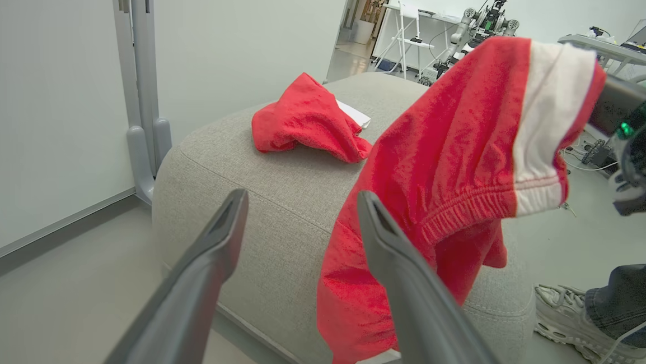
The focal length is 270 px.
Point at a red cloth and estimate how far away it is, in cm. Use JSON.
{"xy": [464, 168], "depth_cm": 15.3}
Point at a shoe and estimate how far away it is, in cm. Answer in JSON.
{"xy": [566, 325], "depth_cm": 62.7}
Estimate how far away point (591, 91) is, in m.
0.118
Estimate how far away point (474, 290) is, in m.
0.274
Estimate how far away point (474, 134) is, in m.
0.151
